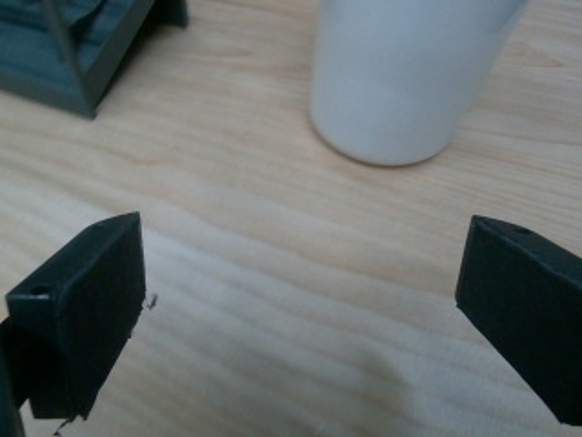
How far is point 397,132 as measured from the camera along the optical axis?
0.504 ft

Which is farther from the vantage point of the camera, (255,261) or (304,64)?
(304,64)

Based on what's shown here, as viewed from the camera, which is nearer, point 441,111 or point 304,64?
point 441,111

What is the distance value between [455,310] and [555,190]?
0.08m

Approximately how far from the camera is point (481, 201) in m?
0.16

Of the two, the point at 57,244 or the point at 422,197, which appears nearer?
the point at 57,244

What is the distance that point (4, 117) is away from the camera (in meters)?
0.17

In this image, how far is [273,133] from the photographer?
0.18m

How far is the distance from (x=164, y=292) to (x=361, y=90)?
0.324ft

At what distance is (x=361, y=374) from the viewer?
11.8 cm

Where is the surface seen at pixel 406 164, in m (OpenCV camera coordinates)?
(0.049, -0.023, 0.173)

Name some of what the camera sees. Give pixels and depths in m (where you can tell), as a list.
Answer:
- white cup [406, 75]: 0.135 m
- dark wire basket [60, 44]

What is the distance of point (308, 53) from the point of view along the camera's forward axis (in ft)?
0.73

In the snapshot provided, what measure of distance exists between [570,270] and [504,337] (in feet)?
0.07

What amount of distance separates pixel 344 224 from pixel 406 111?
0.05 meters

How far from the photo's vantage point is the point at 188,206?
151 millimetres

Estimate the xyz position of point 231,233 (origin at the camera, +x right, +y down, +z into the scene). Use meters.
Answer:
(-0.022, 0.006, 0.145)

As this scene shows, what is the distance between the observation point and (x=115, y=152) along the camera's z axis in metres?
0.17
